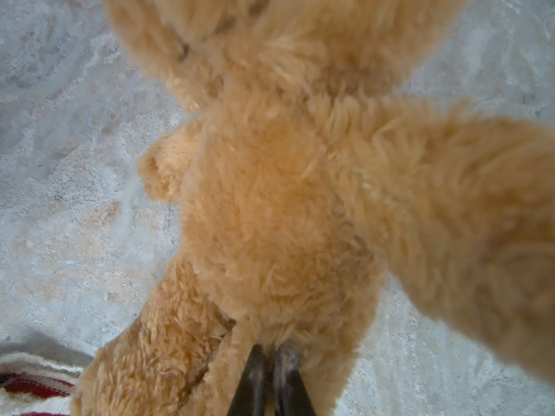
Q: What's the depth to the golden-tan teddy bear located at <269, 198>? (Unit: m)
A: That's 0.091 m.
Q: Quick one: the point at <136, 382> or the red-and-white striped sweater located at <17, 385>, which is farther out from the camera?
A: The red-and-white striped sweater located at <17, 385> is the more distant one.
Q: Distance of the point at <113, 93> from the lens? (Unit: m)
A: It's roughly 0.185 m from the lens.
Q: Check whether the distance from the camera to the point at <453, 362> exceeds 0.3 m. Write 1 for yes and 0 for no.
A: 0
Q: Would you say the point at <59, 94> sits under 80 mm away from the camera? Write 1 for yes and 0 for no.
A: 0
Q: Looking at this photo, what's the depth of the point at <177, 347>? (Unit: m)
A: Depth: 0.103 m.
